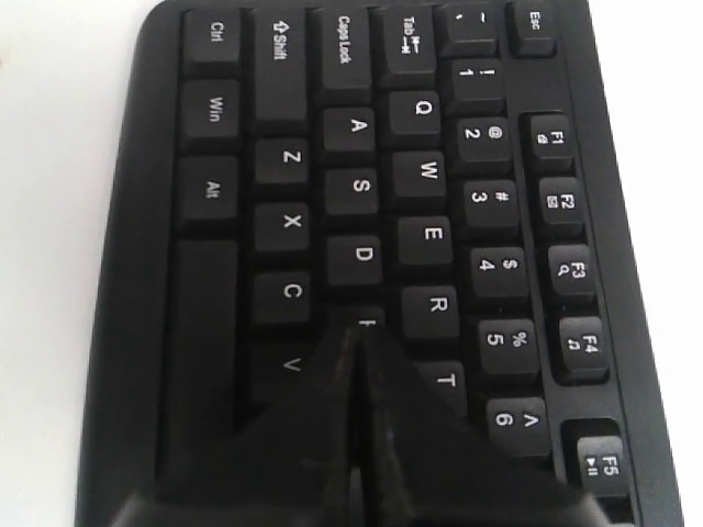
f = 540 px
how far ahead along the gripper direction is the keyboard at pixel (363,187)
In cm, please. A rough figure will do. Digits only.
4
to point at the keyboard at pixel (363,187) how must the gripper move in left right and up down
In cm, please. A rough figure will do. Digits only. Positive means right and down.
[0, -4]
